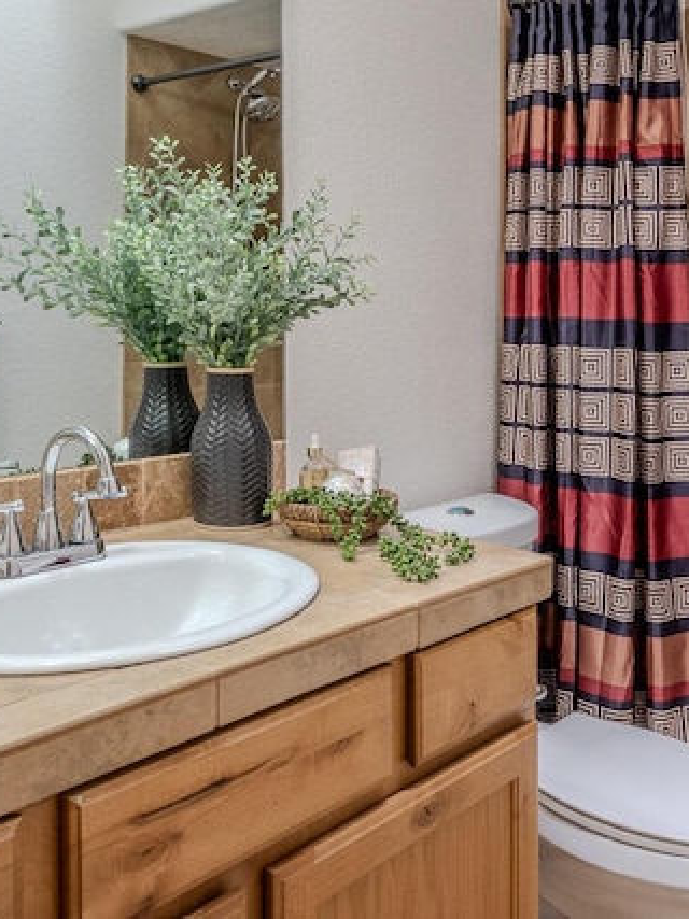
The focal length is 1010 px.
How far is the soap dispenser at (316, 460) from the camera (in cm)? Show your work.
Edge pixels: (316, 433), (300, 487)
Physical span ≈ 9.4 cm
Span in the image = √((316 − 300)² + (487 − 433)²) = 56 px
Depth = focal length × physical span ÷ span in the image = 1010 × 9.4 ÷ 56 = 169.5 cm
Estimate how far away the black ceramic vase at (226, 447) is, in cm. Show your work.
Edge pixels: (232, 368), (232, 527)
Physical span ≈ 25.4 cm
Span in the image = 527 − 368 = 159 px
Depth = focal length × physical span ÷ span in the image = 1010 × 25.4 ÷ 159 = 161.3 cm
